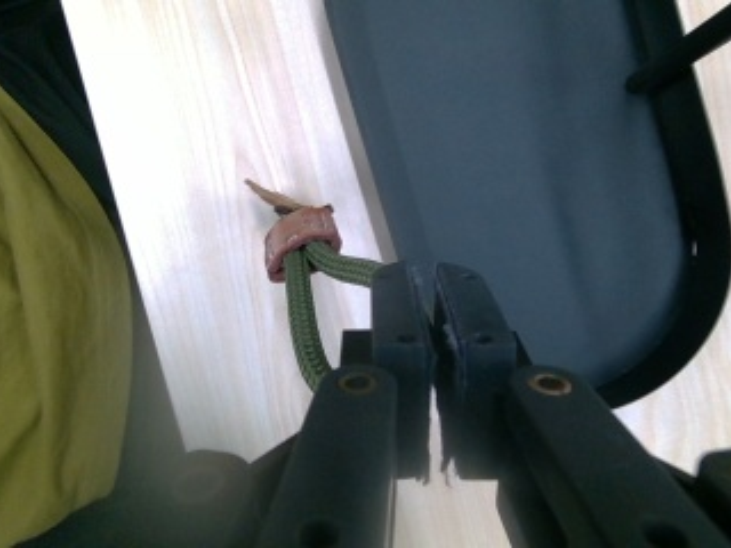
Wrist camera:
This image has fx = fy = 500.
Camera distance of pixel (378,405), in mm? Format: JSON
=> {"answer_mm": 66}
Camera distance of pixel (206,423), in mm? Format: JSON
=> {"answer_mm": 274}
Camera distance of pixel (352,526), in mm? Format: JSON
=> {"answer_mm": 47}
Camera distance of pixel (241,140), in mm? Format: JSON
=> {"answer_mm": 262}
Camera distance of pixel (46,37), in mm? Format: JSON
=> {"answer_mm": 346}
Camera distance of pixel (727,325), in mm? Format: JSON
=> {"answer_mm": 259}
